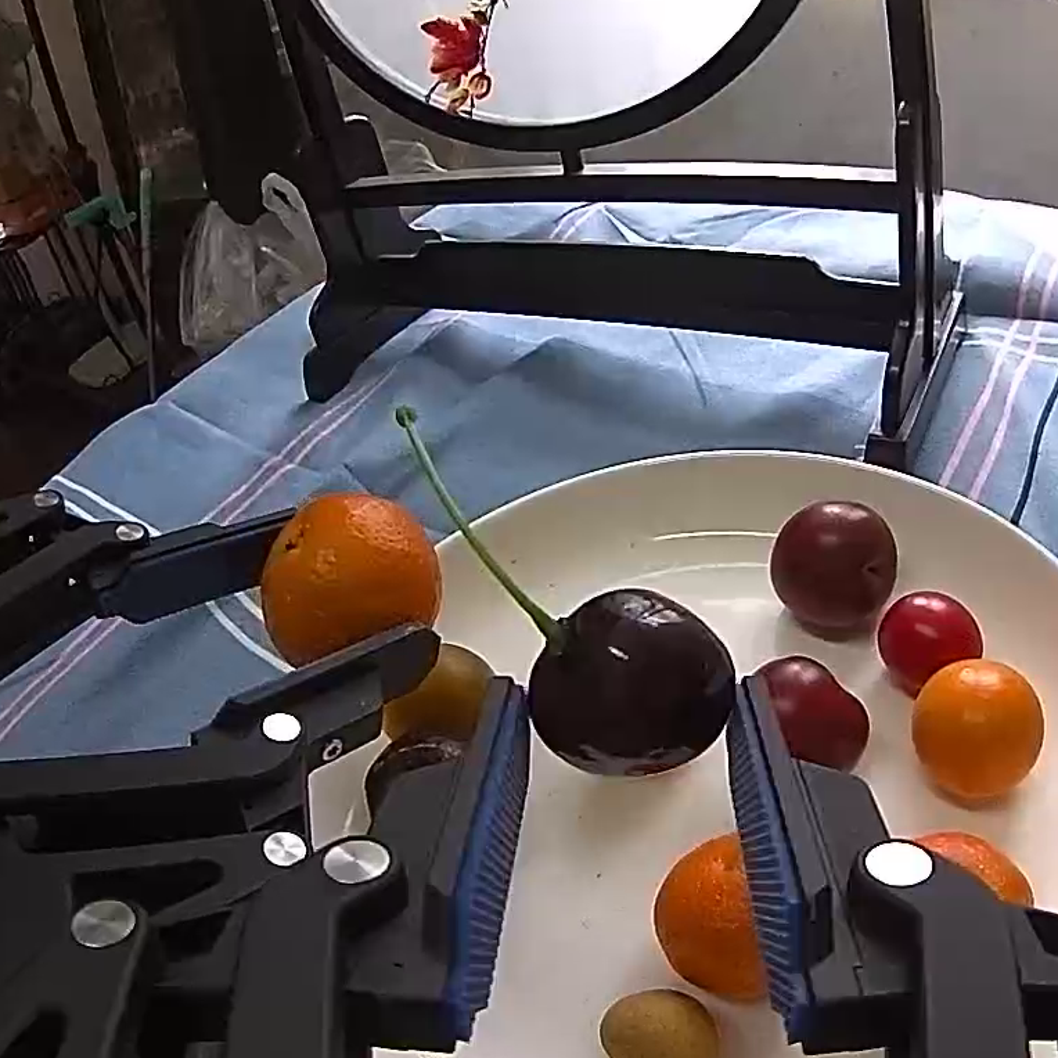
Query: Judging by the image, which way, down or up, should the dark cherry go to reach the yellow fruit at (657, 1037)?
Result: down
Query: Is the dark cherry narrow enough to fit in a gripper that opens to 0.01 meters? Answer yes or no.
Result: No
